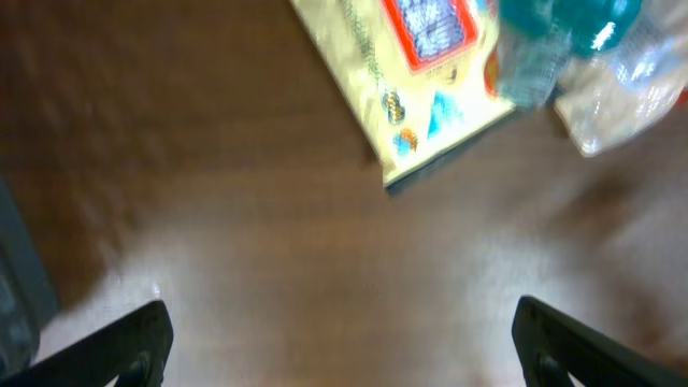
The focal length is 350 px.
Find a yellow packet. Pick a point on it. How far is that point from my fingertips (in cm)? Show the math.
Where the fingertips would meet: pixel (340, 317), depth ≈ 9.5 cm
Yellow packet: pixel (406, 48), depth ≈ 21.4 cm
Forward = object depth - fingertip depth = 21.4 - 9.5 = 11.9 cm
Right of the fingertips ≈ 3.9 cm
Down from the fingertips ≈ -12.3 cm
Straight-line distance = √(forward² + right² + down²) = √(11.9² + 3.9² + (-12.3)²) = 17.6 cm
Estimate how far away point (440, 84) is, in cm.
21.7
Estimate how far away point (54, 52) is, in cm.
23.5
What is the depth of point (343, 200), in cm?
28.3
